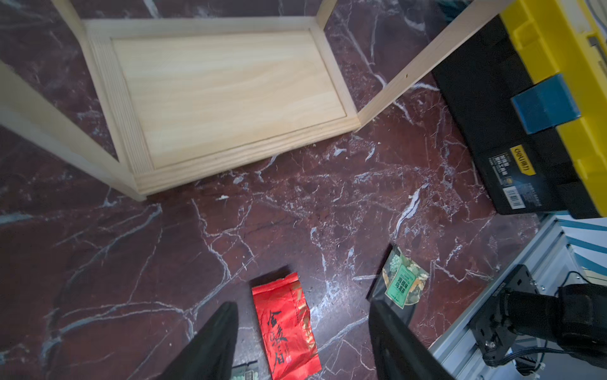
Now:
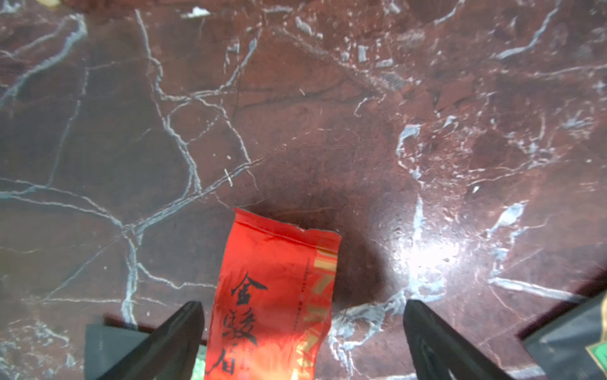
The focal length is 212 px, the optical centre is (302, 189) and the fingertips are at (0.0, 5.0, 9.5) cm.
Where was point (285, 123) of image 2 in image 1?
[267, 236]
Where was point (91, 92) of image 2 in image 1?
[163, 240]
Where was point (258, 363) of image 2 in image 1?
[292, 349]
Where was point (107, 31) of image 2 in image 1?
[175, 209]
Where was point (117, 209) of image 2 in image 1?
[179, 302]
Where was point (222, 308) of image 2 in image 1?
[266, 333]
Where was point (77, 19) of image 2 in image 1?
[156, 206]
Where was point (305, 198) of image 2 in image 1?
[280, 266]
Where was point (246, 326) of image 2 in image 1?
[279, 334]
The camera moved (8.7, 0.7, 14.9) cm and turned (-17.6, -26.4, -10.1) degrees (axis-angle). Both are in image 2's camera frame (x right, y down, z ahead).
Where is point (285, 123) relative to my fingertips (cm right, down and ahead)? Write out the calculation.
In image 1: (267, 236)
Lens distortion: small
Without the rotation = (267, 236) rotated by (17.6, 26.4, 10.1) degrees = (365, 172)
Parallax in x = 365 − 285 = 80 px
Pixels from centre = 365 − 302 = 63 px
Depth = (focal length × move right − pixels from centre × move ahead) ÷ parallax = (212 × 8.7 − 63 × 14.9) ÷ 80 = (1844.4 − 938.7) ÷ 80 = 905.7 ÷ 80 = 11.3 cm
Right of the camera ≈ -0.9 cm
Down from the camera ≈ -3.3 cm
From the fingertips = (right, down, depth) − fingertips = (-0.9, -3.3, 11.3) − (0.0, 5.0, 9.5) = (-0.9, -8.3, 1.8) cm
Between the fingers? no
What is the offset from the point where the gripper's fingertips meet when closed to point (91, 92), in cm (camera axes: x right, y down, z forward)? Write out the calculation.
In image 1: (163, 240)
Lens distortion: small
Without the rotation = (163, 240) rotated by (17.6, 26.4, 10.1) degrees = (277, 157)
Parallax in x = 277 − 91 = 186 px
Pixels from centre = 277 − 302 = -25 px
Depth = (focal length × move right − pixels from centre × move ahead) ÷ parallax = (212 × 8.7 − (-25) × 14.9) ÷ 186 = (1844.4 − (-372.5)) ÷ 186 = 2216.9 ÷ 186 = 11.9 cm
Right of the camera ≈ -11.9 cm
Down from the camera ≈ -5.1 cm
From the fingertips = (right, down, depth) − fingertips = (-11.9, -5.1, 11.9) − (0.0, 5.0, 9.5) = (-11.9, -10.1, 2.4) cm
Between the fingers? no
